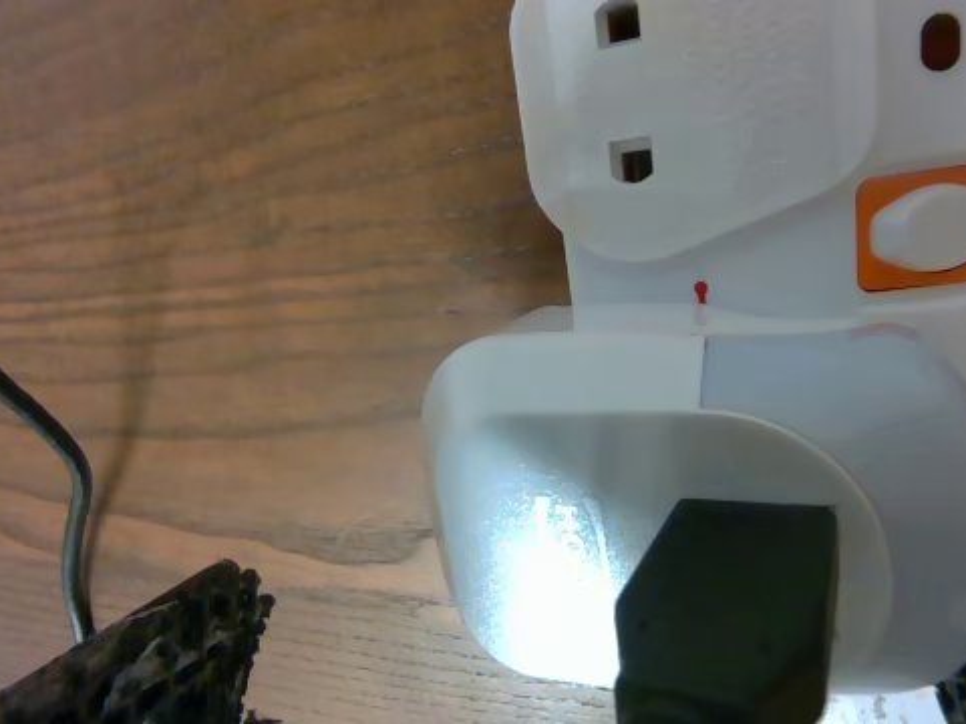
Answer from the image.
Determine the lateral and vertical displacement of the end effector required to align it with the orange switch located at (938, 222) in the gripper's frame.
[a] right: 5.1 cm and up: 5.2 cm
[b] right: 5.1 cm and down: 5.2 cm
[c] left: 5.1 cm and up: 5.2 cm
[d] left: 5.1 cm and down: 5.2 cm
a

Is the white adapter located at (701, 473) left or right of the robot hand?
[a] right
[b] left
a

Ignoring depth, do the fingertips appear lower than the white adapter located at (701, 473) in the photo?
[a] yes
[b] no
a

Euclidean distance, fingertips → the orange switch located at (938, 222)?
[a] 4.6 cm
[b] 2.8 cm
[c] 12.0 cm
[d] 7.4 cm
d

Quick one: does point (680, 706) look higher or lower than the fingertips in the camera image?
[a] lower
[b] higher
a

